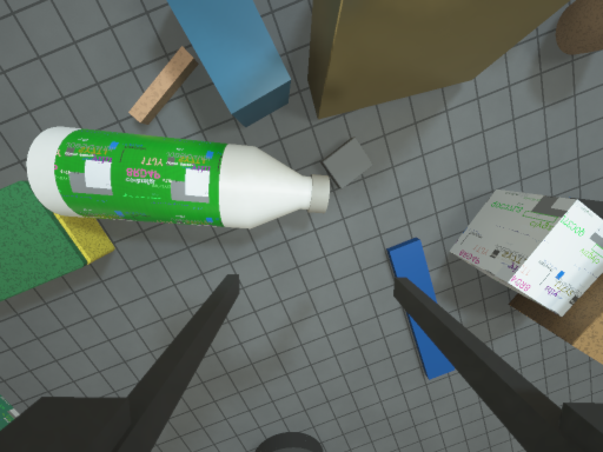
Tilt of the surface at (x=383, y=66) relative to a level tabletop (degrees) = 76
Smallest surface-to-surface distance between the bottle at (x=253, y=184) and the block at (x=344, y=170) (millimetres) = 9
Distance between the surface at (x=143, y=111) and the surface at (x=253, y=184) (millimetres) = 112
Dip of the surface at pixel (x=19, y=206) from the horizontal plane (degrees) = 0
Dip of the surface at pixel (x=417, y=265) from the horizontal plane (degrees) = 0
